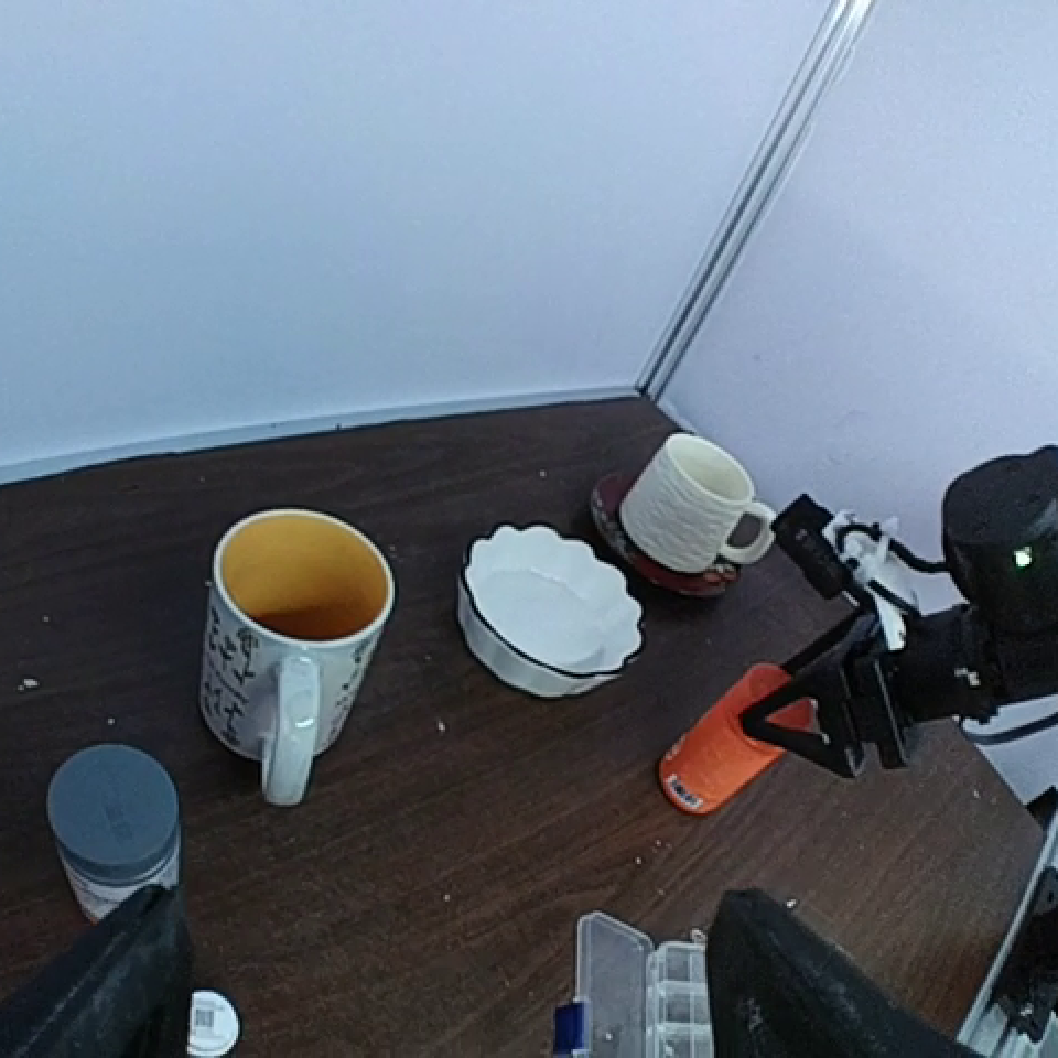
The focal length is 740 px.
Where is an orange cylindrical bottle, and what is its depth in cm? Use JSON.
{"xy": [717, 759], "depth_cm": 43.5}
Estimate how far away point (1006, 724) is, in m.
0.641
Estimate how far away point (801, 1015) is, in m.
0.066
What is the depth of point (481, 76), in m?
0.492
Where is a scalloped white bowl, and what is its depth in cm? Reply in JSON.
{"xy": [549, 618], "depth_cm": 54.2}
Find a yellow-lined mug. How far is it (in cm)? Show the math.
Position in the image: (300, 585)
Endpoints: (208, 622), (359, 683)
Size in the image = √((359 - 208)² + (683 - 622)²) = 163 px
Physical size ≈ 8.0 cm
Depth = focal length · physical size / size in the image = 740 · 8.0 / 163 = 36.3 cm
